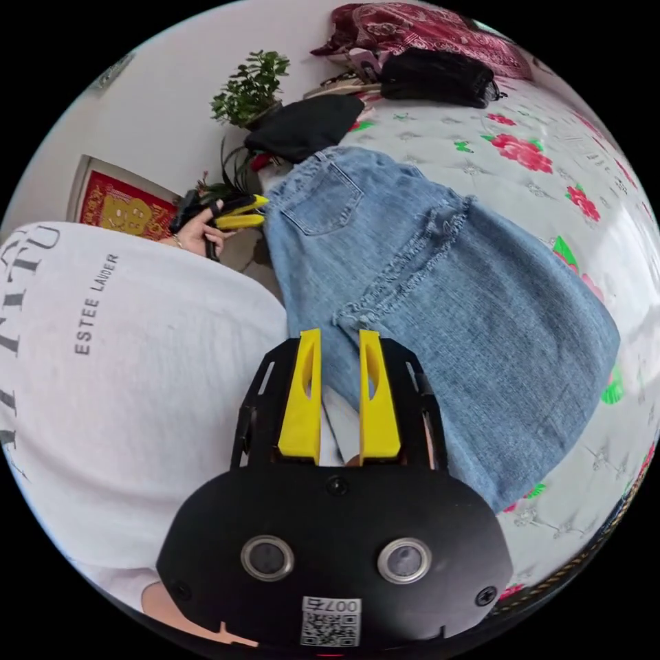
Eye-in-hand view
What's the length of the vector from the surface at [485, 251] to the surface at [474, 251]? About 1.6cm
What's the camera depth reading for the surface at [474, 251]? About 19.5cm
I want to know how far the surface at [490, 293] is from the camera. About 18.3cm
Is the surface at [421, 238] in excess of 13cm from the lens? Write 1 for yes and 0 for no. 1
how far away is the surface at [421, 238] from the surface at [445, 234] About 3.4cm
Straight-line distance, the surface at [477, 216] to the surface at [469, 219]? About 1.4cm
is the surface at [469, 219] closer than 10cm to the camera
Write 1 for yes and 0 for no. 0
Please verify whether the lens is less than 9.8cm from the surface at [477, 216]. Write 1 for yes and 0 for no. 0
